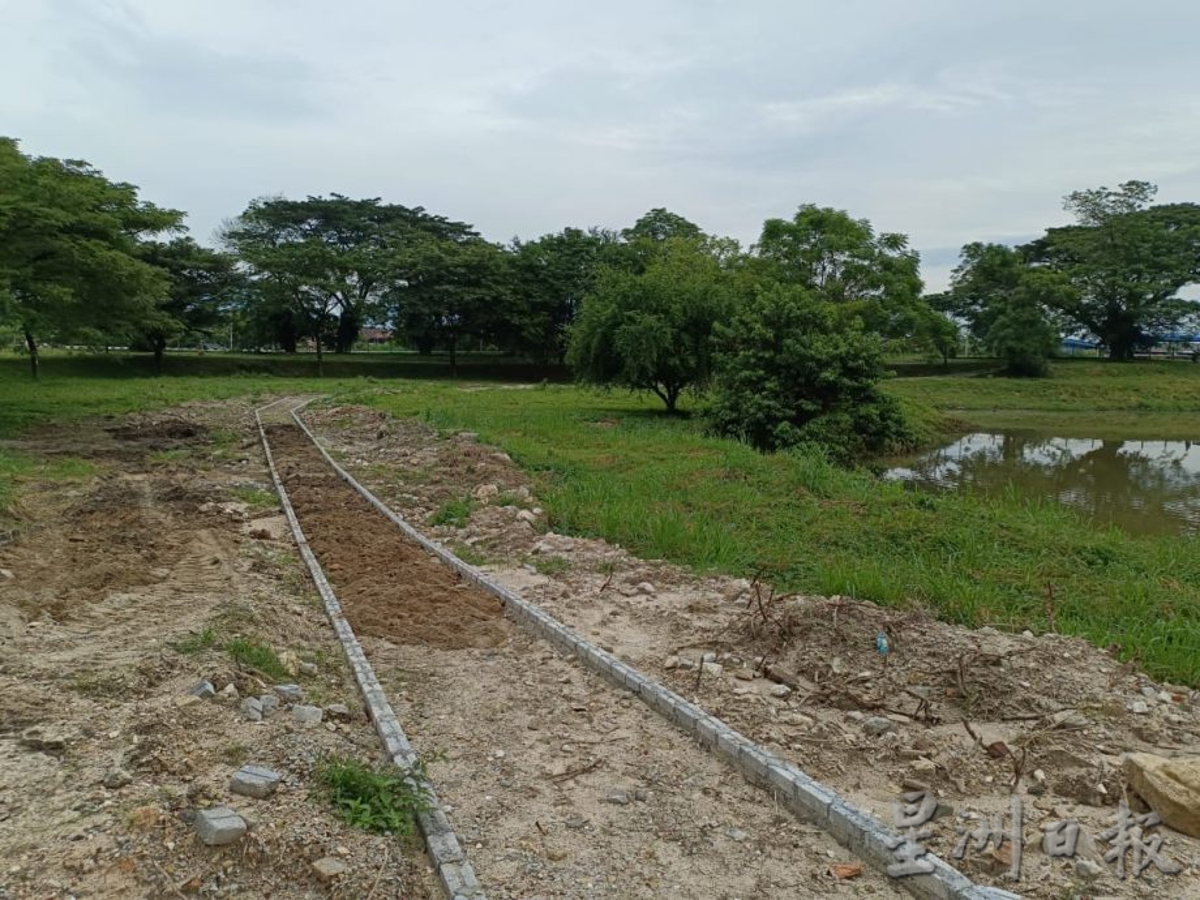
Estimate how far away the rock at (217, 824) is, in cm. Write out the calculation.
Endpoints: (194, 826), (247, 826)
True size ≈ 20.3 cm
Size in the image = 247 − 194 = 53 px
Focal length ≈ 850 px
Depth = focal length × true size / size in the image = 850 × 20.3 / 53 = 325.6 cm
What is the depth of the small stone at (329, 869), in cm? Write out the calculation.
Endpoints: (311, 869), (347, 869)
True size ≈ 13.2 cm
Size in the image = 347 − 311 = 36 px
Depth = focal length × true size / size in the image = 850 × 13.2 / 36 = 311.7 cm
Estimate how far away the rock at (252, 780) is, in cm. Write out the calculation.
Endpoints: (231, 776), (278, 786)
True size ≈ 20.8 cm
Size in the image = √((278 − 231)² + (786 − 776)²) = 48 px
Depth = focal length × true size / size in the image = 850 × 20.8 / 48 = 368.3 cm
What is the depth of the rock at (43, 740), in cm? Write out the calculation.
Endpoints: (20, 733), (67, 746)
True size ≈ 23.0 cm
Size in the image = √((67 − 20)² + (746 − 733)²) = 49 px
Depth = focal length × true size / size in the image = 850 × 23.0 / 49 = 399.0 cm
